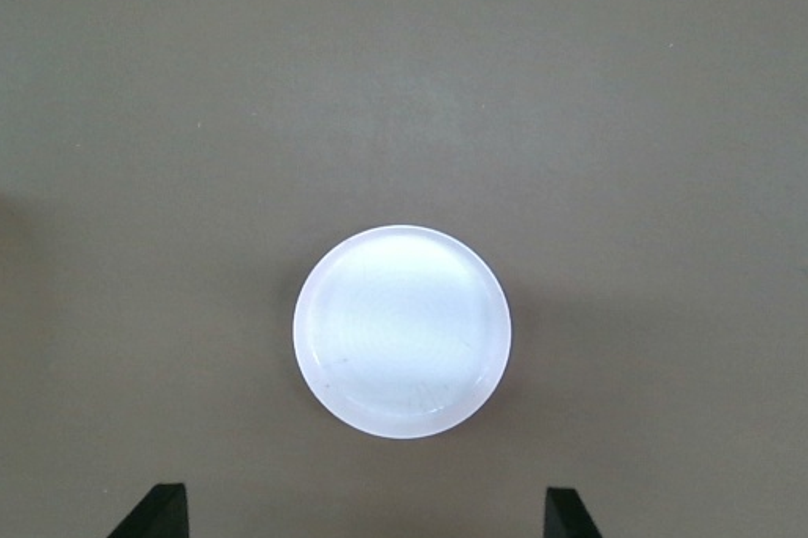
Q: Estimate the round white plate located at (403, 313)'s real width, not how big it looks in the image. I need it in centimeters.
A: ~18.4 centimeters
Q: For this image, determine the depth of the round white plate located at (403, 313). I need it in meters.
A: ~0.526 meters
